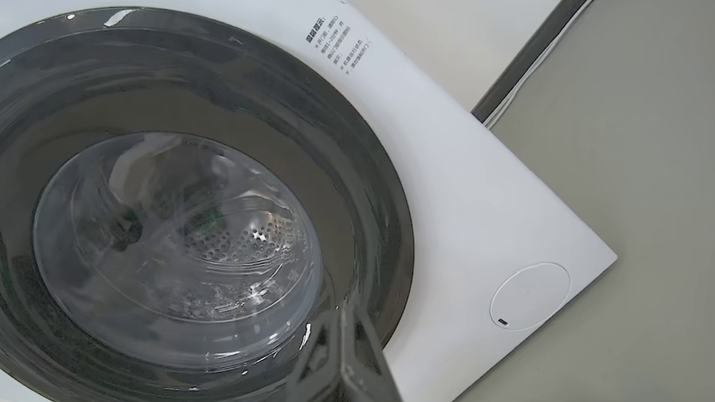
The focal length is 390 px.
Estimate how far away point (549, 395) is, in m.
0.510
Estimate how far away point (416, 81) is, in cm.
34.4
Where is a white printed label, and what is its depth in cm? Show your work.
Pixel: (341, 44)
Opposite edges: (315, 21), (360, 60)
Span in pixels = √((360 - 315)² + (60 - 21)²) = 60 px
True span ≈ 4.8 cm
Distance from the camera = focal length × true span / span in pixels = 390 × 4.8 / 60 = 31.2 cm
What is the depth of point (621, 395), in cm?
43.8
